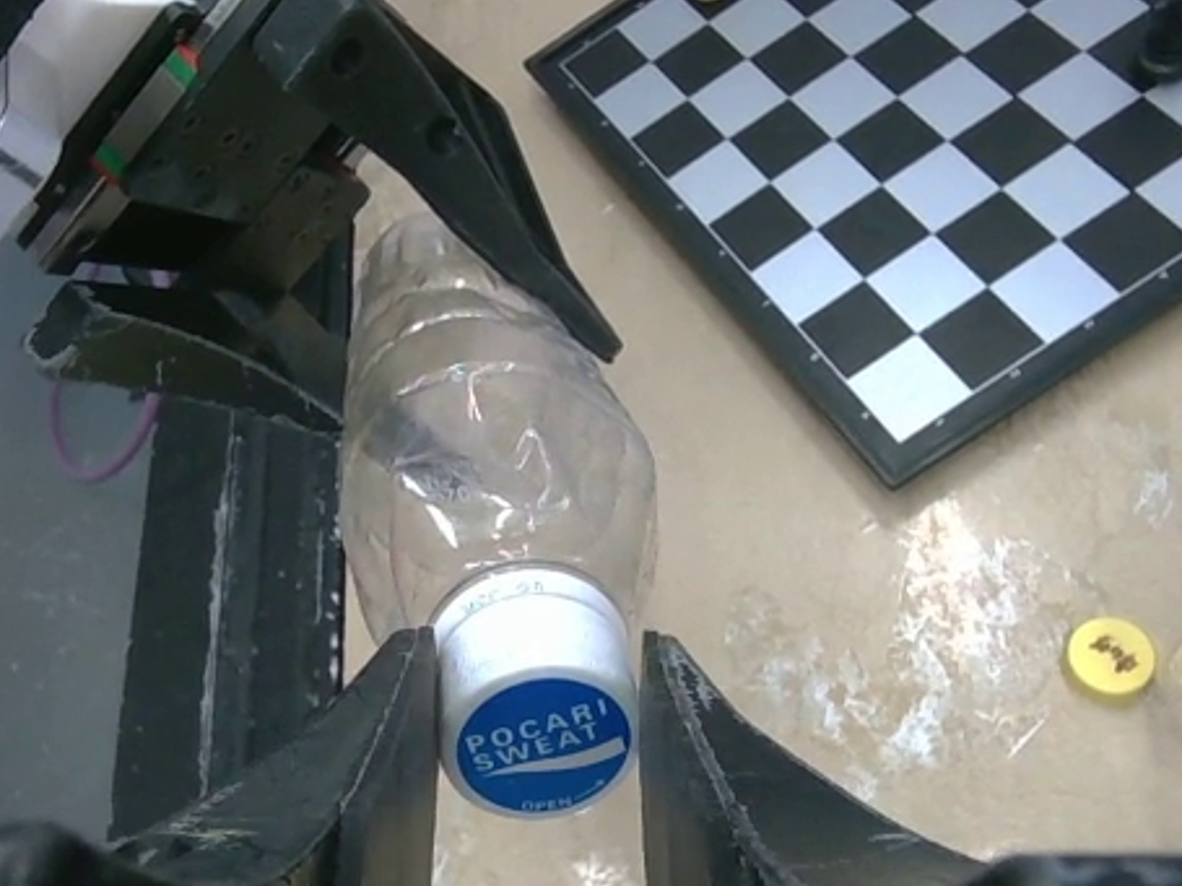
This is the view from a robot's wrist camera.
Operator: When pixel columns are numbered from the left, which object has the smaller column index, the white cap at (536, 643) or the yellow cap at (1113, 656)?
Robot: The white cap
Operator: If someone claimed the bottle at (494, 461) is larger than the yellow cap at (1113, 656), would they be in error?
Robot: No
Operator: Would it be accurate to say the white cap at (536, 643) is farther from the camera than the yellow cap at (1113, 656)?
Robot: No
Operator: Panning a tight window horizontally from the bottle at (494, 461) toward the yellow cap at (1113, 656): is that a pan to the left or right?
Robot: Right
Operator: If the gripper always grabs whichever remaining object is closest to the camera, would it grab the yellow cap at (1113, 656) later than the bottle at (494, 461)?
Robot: Yes
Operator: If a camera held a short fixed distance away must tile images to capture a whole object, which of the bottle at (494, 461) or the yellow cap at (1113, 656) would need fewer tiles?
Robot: The yellow cap
